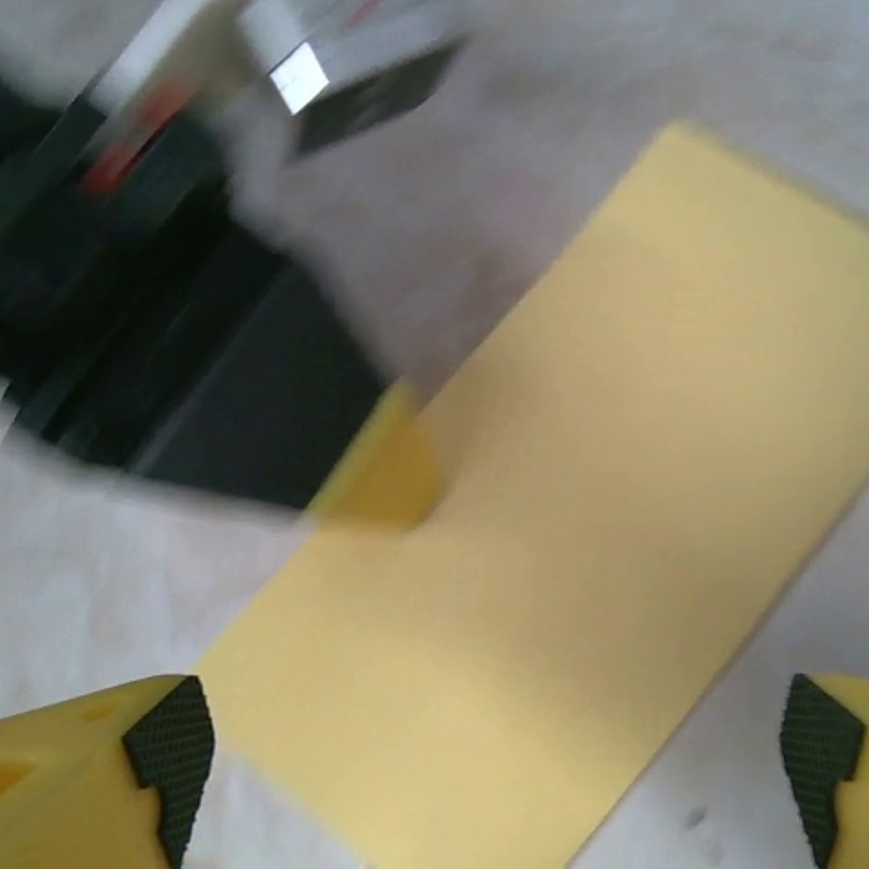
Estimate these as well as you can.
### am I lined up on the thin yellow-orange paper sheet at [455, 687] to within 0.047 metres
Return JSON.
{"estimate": false}

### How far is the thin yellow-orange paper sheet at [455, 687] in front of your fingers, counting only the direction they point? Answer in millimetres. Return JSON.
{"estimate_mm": 76}

